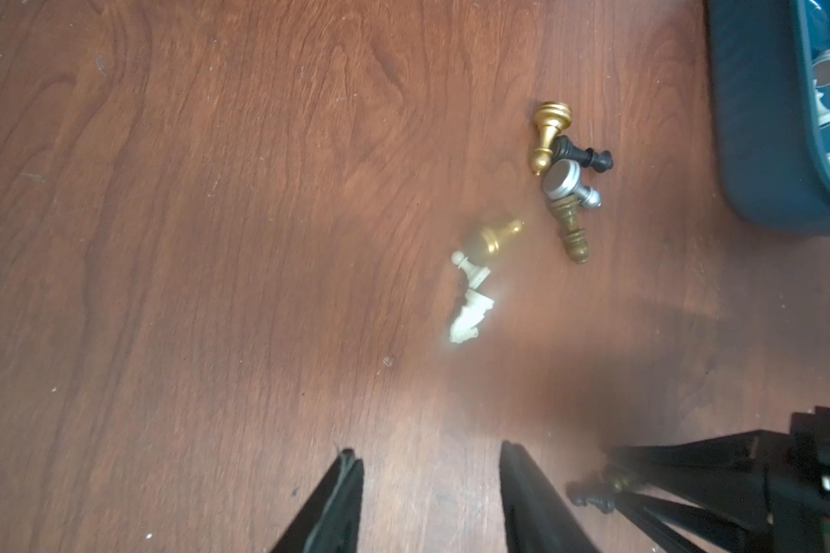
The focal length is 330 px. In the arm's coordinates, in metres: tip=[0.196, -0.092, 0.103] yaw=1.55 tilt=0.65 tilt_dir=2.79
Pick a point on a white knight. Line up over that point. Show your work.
White knight: pixel (470, 318)
Where the gripper would land: (397, 384)
Offset right in the image ≈ 0.042 m
Offset up in the image ≈ 0.036 m
Image right, in the arm's axes = (cos(yaw), sin(yaw)) = (cos(1.55), sin(1.55)) = (0.021, 1.000)
Image up, in the arm's axes = (-sin(yaw), cos(yaw)) = (-1.000, 0.021)
Move = offset right × image right + offset up × image up = 0.042 × (0.021, 1.000) + 0.036 × (-1.000, 0.021) = (-0.035, 0.043) m
Target = tip + move = (0.196, -0.092) + (-0.035, 0.043) = (0.161, -0.049) m
Distance to move = √((-0.035)² + 0.043²) = 0.055 m
Lined up already (within 0.02 m)? 0.055 ≥ 0.02, so no
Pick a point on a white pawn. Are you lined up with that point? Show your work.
White pawn: pixel (472, 268)
Where the gripper would land: (397, 384)
Offset right in the image ≈ 0.046 m
Offset up in the image ≈ 0.065 m
Image right, in the arm's axes = (cos(yaw), sin(yaw)) = (cos(1.55), sin(1.55)) = (0.021, 1.000)
Image up, in the arm's axes = (-sin(yaw), cos(yaw)) = (-1.000, 0.021)
Move = offset right × image right + offset up × image up = 0.046 × (0.021, 1.000) + 0.065 × (-1.000, 0.021) = (-0.064, 0.047) m
Target = tip + move = (0.196, -0.092) + (-0.064, 0.047) = (0.132, -0.045) m
Distance to move = √((-0.064)² + 0.047²) = 0.079 m
Lined up (within 0.02 m)? 0.079 ≥ 0.02, so no
